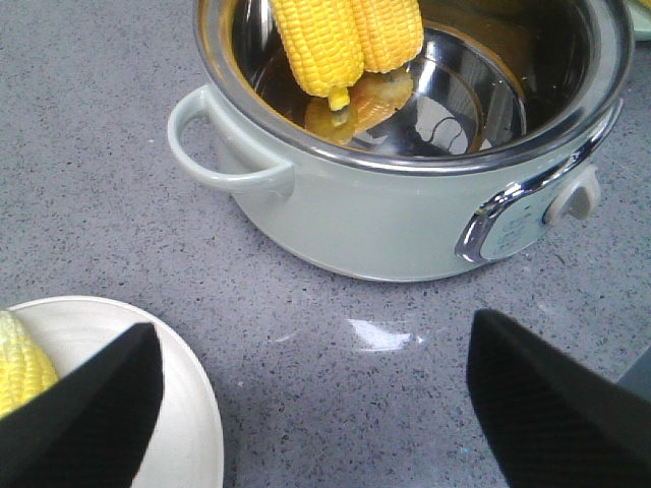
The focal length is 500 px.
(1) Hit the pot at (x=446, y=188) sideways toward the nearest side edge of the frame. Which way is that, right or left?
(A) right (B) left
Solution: (A)
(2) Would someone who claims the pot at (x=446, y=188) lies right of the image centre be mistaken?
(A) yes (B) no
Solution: (B)
